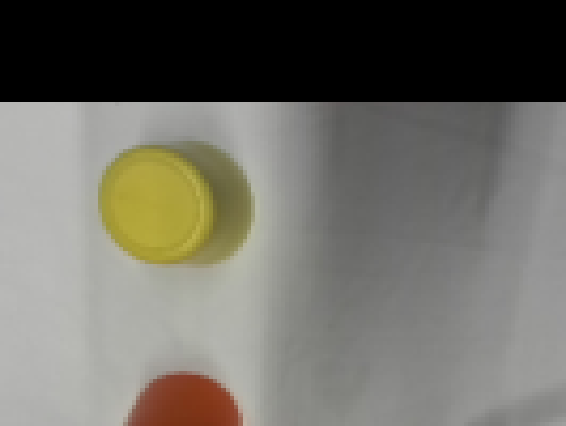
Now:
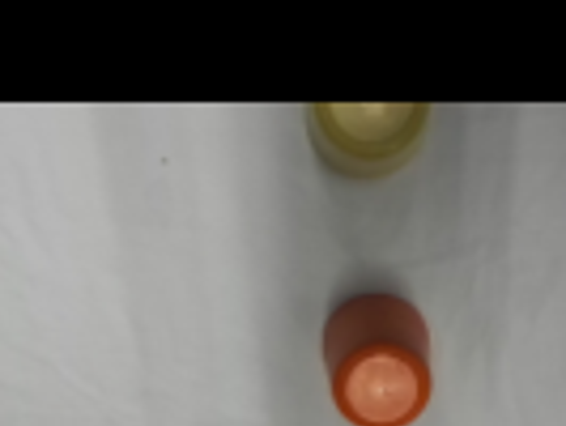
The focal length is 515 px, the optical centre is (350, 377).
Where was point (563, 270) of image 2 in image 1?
[372, 377]
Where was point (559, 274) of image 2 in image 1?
[368, 380]
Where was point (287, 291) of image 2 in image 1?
[101, 359]
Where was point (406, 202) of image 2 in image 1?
[226, 293]
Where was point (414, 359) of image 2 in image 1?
out of view
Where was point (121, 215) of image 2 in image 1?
out of view
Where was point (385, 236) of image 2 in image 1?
[203, 321]
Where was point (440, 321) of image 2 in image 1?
[253, 408]
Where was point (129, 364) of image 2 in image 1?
out of view
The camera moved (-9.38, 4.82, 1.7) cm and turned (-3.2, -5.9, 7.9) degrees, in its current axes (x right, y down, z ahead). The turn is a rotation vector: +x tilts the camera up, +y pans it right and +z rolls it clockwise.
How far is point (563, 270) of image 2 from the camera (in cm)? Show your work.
In image 1: (372, 377)
Lens distortion: small
Without the rotation = (372, 377) rotated by (3.2, 5.9, -7.9) degrees = (423, 341)
Disparity in x = 423 - 563 = -140 px
Pixels from centre = 423 - 350 = 73 px
Depth = (focal length × move right - pixels from centre × move ahead) / disparity = (515 × (-9.38) - 73 × 1.7) / (-140) = (-4830.7 - 124.1) / (-140) = -4954.8 / (-140) = 35.4 cm
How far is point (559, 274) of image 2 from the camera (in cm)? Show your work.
In image 1: (368, 380)
Lens distortion: small
Without the rotation = (368, 380) rotated by (3.2, 5.9, -7.9) degrees = (420, 345)
Disparity in x = 420 - 559 = -139 px
Pixels from centre = 420 - 350 = 70 px
Depth = (focal length × move right - pixels from centre × move ahead) / disparity = (515 × (-9.38) - 70 × 1.7) / (-139) = (-4830.7 - 119) / (-139) = -4949.7 / (-139) = 35.6 cm
